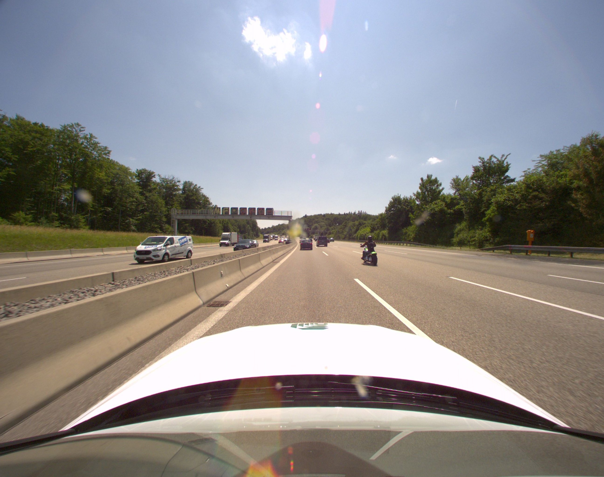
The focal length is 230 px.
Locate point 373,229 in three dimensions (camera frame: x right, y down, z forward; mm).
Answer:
(23073, -2744, 77656)

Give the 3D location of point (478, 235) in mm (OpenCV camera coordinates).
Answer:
(22154, -243, 29040)

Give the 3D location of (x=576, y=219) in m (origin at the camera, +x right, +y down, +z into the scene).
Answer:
(23.96, -1.56, 20.05)

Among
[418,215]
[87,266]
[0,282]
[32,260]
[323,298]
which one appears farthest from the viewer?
[418,215]

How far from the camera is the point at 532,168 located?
3112cm

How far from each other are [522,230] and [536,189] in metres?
4.26

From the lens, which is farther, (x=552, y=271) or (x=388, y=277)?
(x=552, y=271)

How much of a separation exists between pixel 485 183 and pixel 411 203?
75.7 ft

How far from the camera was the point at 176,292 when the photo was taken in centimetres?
453

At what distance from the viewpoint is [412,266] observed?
11633 mm

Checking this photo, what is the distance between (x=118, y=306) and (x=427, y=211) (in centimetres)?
4676

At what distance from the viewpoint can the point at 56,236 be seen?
1092 inches

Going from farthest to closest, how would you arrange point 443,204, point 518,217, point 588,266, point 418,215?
point 418,215 → point 443,204 → point 518,217 → point 588,266

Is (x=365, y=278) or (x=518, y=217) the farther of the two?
(x=518, y=217)

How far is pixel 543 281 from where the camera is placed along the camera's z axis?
729 cm

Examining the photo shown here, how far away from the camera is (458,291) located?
611cm

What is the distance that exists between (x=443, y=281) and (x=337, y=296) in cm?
420

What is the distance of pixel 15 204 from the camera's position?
144 ft

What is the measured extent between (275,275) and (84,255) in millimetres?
26744

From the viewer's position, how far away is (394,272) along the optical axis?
32.2 feet

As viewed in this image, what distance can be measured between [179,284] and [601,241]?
94.7 ft

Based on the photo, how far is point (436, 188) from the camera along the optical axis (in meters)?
44.6

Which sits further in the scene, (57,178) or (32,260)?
(57,178)
